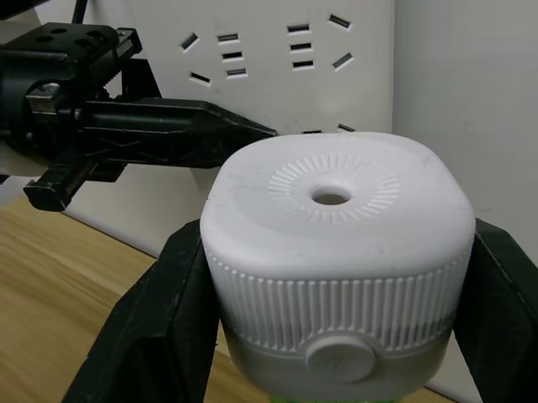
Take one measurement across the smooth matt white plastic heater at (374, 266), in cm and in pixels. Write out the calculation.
Real size: about 4.9 cm
Edges: (210, 266), (465, 266)
Apparent size = 465 - 210 = 255 px
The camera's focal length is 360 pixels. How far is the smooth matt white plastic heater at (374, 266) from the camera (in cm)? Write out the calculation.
Depth = focal length * real size / apparent size = 360 * 4.9 / 255 = 6.9 cm
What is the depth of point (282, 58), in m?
0.13
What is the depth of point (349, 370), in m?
0.07
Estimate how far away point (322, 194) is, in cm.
8.7
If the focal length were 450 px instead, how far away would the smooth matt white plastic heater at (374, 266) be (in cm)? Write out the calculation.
Depth = focal length * real size / apparent size = 450 * 4.9 / 255 = 8.6 cm
